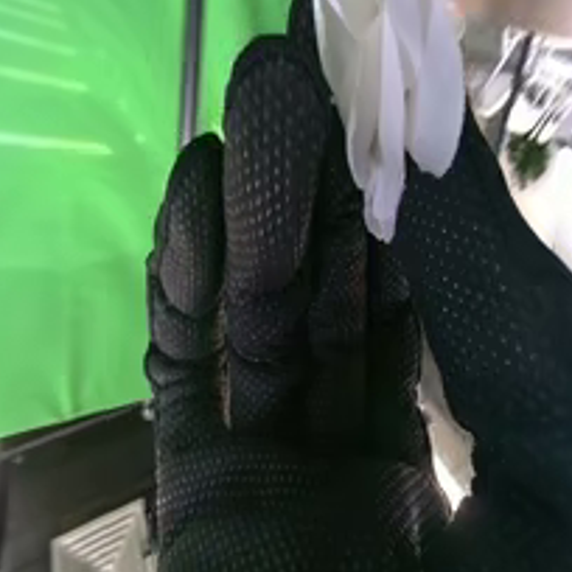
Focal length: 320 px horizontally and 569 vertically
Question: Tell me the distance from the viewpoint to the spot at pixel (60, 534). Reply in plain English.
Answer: It's roughly 2.17 metres from the lens.

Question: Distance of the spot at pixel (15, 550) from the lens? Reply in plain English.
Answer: Its depth is about 2.06 metres.

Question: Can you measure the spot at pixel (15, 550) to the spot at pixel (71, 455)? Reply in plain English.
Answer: roughly 0.46 metres

